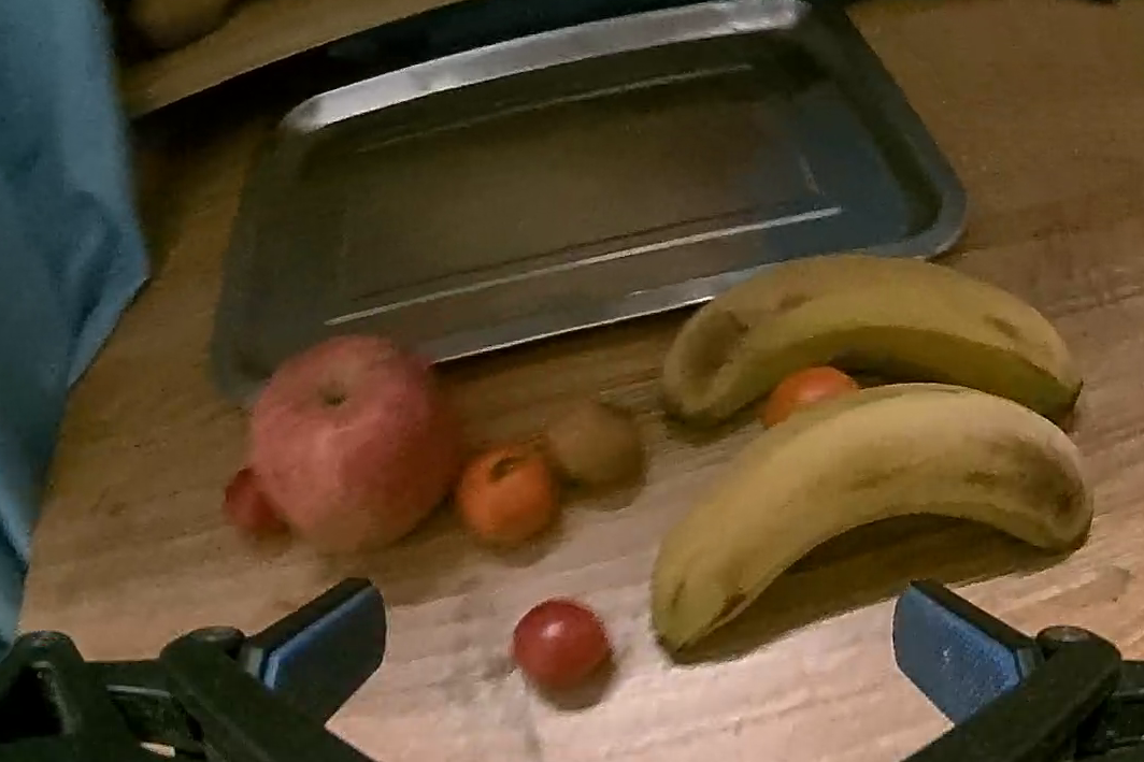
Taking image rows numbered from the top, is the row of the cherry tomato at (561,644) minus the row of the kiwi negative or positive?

Positive

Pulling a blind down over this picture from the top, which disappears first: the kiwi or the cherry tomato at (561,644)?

The kiwi

